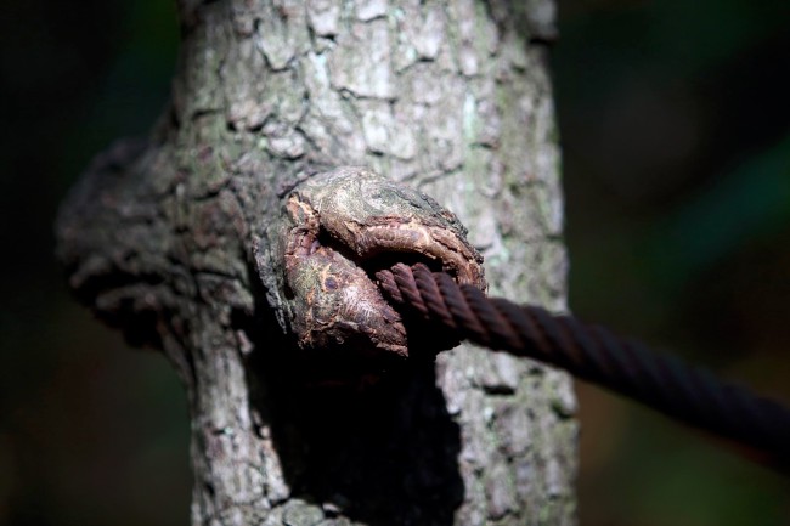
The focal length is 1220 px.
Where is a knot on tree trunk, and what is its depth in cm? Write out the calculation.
Pixel: (353, 256)
Opposite edges: (319, 358), (396, 184)
Apparent size = sqrt((396 - 319)**2 + (358 - 184)**2) = 190 px
Real size ~ 7.0 cm
Distance = focal length * real size / apparent size = 1220 * 7.0 / 190 = 44.9 cm
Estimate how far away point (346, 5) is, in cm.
54.8
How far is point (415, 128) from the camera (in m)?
0.545
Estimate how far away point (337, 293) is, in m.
0.444
